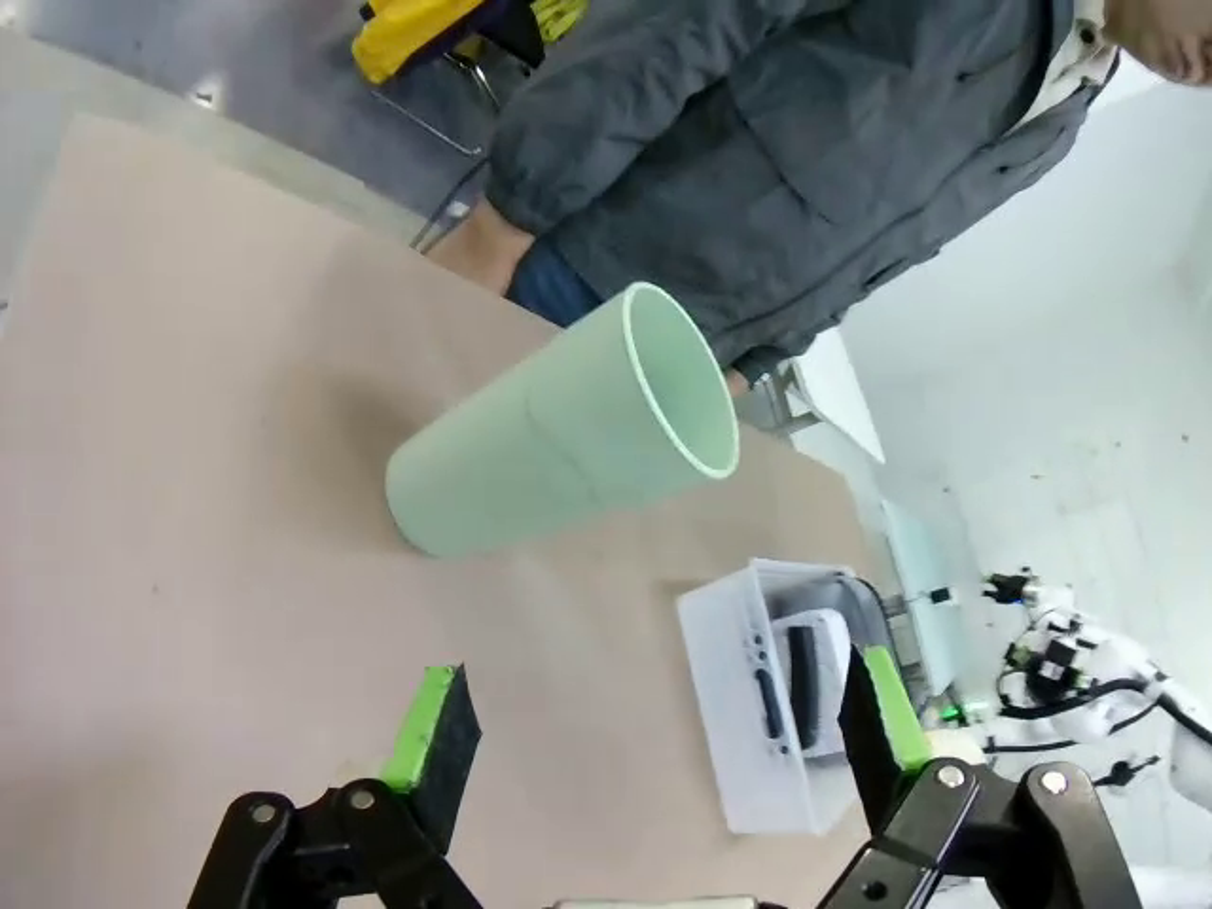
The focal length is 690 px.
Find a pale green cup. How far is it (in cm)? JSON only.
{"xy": [616, 417], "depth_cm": 25.3}
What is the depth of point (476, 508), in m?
0.308
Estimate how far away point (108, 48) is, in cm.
102.7
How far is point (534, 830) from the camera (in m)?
0.330
